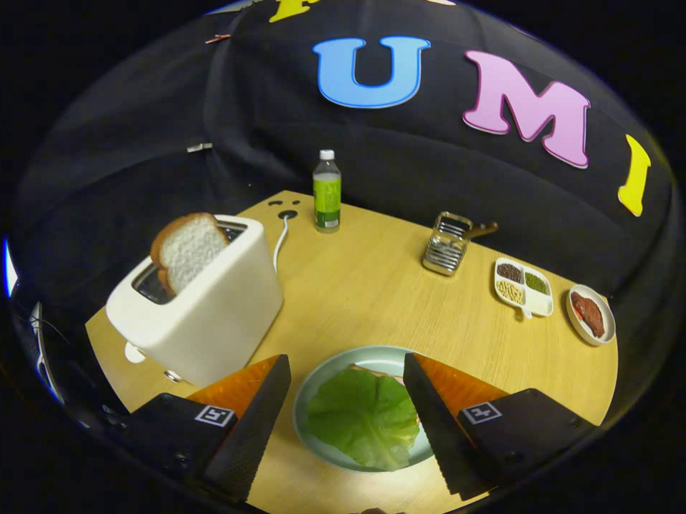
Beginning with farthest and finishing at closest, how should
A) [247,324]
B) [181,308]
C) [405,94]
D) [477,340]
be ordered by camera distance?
[405,94] > [477,340] > [247,324] > [181,308]

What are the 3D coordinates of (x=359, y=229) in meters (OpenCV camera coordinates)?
(0.042, -0.079, 0.582)

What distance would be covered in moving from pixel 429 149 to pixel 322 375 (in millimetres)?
601

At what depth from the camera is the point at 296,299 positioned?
1.258 ft

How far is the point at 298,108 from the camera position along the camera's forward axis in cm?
59.0

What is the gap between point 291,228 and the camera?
0.576 meters

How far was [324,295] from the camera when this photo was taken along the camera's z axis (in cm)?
39.4

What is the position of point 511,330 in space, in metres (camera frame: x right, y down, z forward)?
(0.302, 0.147, 0.320)

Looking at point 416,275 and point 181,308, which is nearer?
point 181,308

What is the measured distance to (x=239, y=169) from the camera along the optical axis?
838mm

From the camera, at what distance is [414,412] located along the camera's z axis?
0.201m

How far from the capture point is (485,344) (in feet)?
0.993

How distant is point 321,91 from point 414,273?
2.074ft

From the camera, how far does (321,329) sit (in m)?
0.334

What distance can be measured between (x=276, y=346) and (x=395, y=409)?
19.1 centimetres

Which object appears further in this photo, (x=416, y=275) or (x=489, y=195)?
(x=489, y=195)

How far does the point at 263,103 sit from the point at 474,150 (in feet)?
2.315

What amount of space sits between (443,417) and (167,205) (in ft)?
3.160

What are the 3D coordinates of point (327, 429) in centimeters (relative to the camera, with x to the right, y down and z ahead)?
(-1.9, 21.3, 18.6)

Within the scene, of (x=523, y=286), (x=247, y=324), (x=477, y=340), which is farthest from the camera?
(x=523, y=286)

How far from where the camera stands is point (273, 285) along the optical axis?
1.019 ft

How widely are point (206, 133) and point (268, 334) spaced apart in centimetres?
90.7

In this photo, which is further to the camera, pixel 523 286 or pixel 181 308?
pixel 523 286
